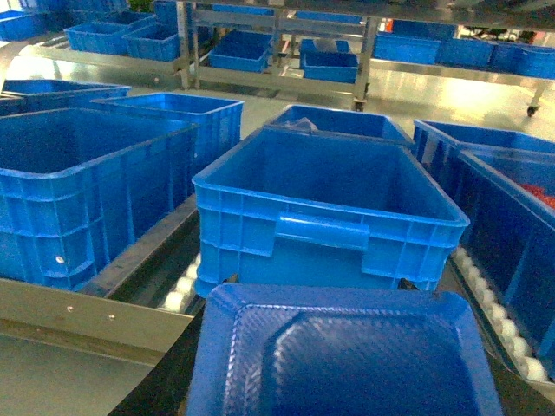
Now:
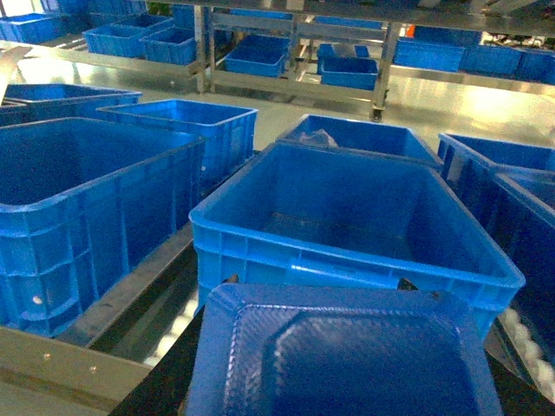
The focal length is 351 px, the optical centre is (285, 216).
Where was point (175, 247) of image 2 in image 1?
[174, 222]
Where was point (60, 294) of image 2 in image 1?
[78, 256]
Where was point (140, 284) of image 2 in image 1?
[145, 251]
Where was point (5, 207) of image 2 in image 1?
[32, 175]
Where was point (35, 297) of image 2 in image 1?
[58, 257]
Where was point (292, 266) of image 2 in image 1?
[281, 218]
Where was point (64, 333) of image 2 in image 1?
[84, 288]
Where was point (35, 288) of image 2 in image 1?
[58, 248]
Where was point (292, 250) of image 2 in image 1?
[281, 204]
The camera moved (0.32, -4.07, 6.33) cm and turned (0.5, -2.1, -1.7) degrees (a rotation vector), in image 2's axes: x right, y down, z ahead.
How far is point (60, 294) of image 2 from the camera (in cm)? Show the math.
In image 1: (78, 256)
Lens distortion: small
Corrected for the turn = (78, 256) rotated by (-0.5, 2.1, 1.7) degrees = (94, 252)
Disparity in y = 252 - 294 = -42 px
Pixels from centre = 252 - 216 = 36 px
Depth = (focal length · move down - pixels from centre · move ahead) / disparity = (351 · (-4.07) - 36 · 6.33) / (-42) = (-1428.57 - 227.88) / (-42) = -1656.45 / (-42) = 39.4 cm
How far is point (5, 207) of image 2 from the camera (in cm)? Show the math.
In image 1: (32, 175)
Lens distortion: small
Corrected for the turn = (32, 175) rotated by (-0.5, 2.1, 1.7) degrees = (53, 172)
Disparity in x = 53 - 5 = 48 px
Pixels from centre = 53 - 285 = -232 px
Depth = (focal length · move right - pixels from centre · move ahead) / disparity = (351 · 0.32 - (-232) · 6.33) / 48 = (112.32 - (-1468.56)) / 48 = 1580.88 / 48 = 32.9 cm
